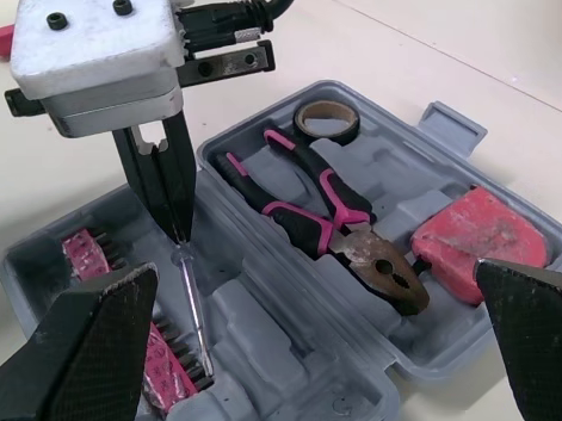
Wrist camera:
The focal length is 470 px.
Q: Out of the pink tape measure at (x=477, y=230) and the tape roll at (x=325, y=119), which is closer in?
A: The pink tape measure.
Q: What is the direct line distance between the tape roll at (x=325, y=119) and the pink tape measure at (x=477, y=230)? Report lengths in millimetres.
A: 132 mm.
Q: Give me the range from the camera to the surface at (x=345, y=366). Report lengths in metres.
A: 0.205 m.
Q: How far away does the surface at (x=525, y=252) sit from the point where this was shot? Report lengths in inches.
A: 8.9 in.
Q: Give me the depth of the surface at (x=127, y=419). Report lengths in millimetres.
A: 79 mm.
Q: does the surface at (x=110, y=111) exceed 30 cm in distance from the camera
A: No.
